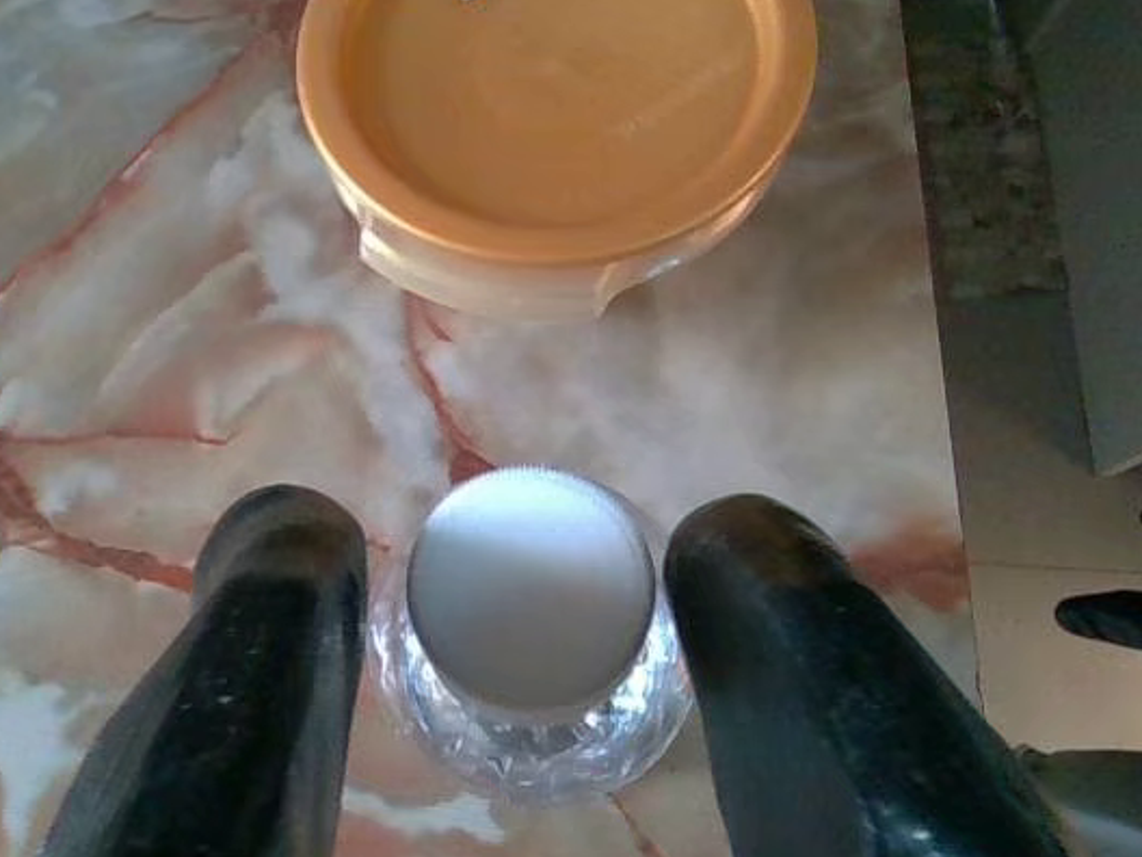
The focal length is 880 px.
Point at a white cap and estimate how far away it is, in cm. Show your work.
Position in the image: (530, 568)
Endpoints: (416, 546), (643, 637)
Apparent size = √((643 − 416)² + (637 − 546)²) = 245 px
True size ≈ 2.8 cm
Depth = focal length × true size ÷ apparent size = 880 × 2.8 ÷ 245 = 10.1 cm
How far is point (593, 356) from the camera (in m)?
0.263
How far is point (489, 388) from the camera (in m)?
0.264
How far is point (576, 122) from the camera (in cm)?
22.7
